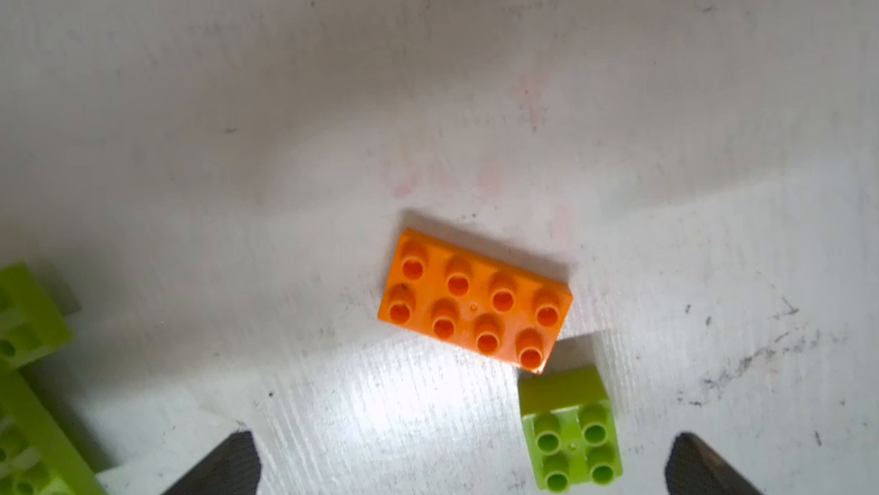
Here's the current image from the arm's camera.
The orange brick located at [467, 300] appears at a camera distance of 0.148m.
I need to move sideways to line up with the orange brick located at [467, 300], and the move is 0.003m to the right.
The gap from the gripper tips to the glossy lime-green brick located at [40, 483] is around 0.184m.
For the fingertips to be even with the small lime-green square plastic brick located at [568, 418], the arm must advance 0.043m.
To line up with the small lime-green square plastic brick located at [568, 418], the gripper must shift right.
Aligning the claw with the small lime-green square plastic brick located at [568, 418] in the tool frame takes 0.040m to the right and 0.035m down.
